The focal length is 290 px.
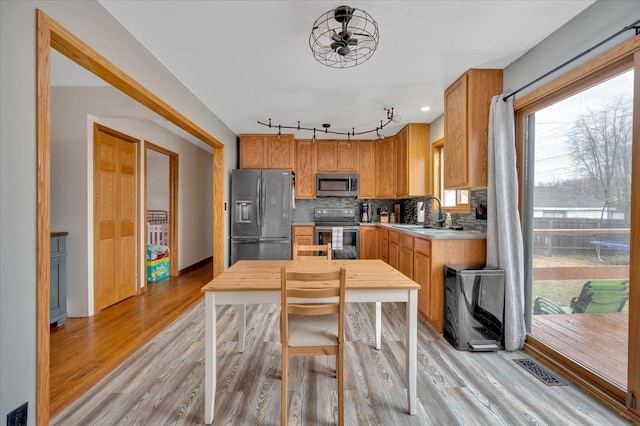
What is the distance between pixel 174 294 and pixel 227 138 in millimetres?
2360

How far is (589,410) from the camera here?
5.41 feet

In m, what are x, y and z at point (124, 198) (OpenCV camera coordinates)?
(-2.45, -0.18, 3.59)

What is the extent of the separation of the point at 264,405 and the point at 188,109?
279 centimetres

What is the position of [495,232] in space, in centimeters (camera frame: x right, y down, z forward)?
(155, 17, 253)

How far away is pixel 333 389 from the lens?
183cm

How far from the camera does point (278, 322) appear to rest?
291 cm

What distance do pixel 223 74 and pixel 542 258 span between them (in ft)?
10.6

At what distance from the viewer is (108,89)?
2.99m

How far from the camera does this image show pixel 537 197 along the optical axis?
7.82ft

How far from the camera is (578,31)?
1864mm

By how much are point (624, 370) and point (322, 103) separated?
3.32 m

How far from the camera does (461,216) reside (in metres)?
3.39

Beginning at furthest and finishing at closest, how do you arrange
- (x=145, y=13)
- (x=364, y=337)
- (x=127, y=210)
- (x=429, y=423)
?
1. (x=127, y=210)
2. (x=364, y=337)
3. (x=145, y=13)
4. (x=429, y=423)

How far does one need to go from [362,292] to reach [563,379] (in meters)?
1.59

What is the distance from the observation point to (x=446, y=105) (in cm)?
303

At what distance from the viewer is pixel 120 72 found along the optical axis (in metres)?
1.92

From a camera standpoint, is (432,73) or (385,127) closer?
(432,73)

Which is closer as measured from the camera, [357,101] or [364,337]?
[364,337]

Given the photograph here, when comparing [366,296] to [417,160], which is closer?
[366,296]

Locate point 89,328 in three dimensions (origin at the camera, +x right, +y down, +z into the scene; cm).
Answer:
(-219, 110, 272)

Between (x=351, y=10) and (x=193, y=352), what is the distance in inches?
107

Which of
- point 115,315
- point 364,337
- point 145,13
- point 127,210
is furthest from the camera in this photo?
point 127,210
